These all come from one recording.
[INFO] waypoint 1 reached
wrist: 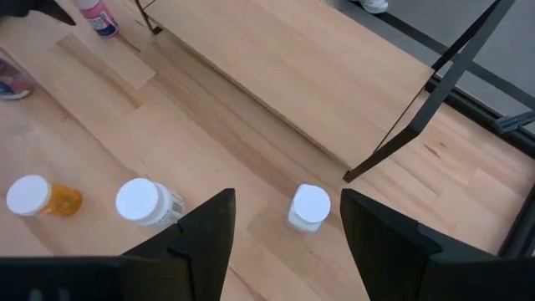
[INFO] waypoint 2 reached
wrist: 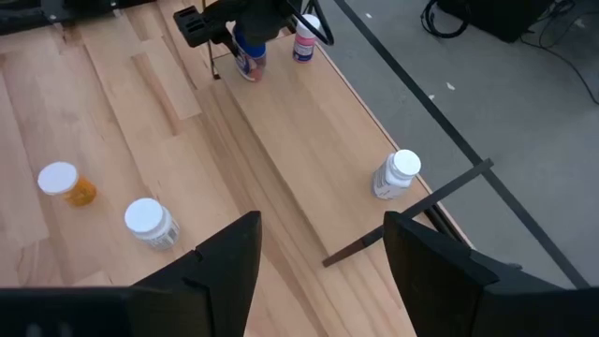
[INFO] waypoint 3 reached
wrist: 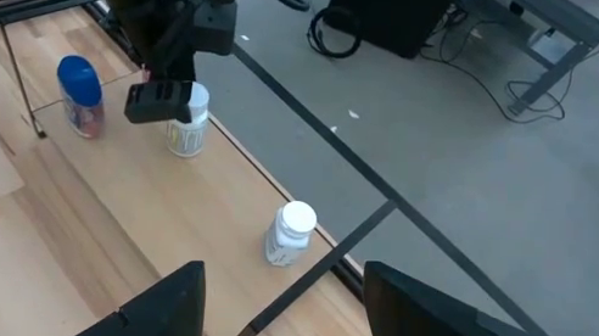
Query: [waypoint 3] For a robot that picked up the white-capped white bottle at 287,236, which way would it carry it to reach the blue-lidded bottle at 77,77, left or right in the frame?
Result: Left.
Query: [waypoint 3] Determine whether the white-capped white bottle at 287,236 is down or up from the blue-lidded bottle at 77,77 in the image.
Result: Down.
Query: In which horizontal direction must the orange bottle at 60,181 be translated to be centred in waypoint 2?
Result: Right.
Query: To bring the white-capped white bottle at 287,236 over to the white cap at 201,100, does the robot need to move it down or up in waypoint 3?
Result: Up.
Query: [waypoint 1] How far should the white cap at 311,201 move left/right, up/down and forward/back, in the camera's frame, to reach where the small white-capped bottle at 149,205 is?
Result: Left: 166 mm / down: 2 mm / back: 11 mm.
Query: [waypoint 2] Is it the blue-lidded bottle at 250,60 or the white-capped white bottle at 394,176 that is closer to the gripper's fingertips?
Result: The white-capped white bottle.
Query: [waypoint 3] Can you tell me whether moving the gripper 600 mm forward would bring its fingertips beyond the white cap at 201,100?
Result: Yes.
